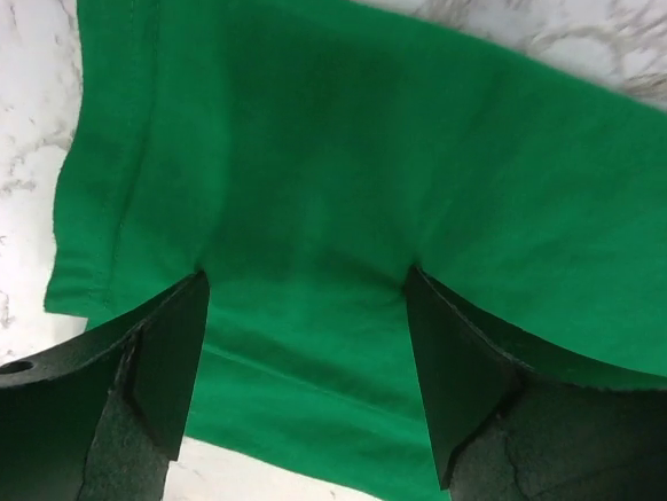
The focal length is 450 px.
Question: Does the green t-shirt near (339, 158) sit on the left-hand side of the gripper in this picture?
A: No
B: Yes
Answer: A

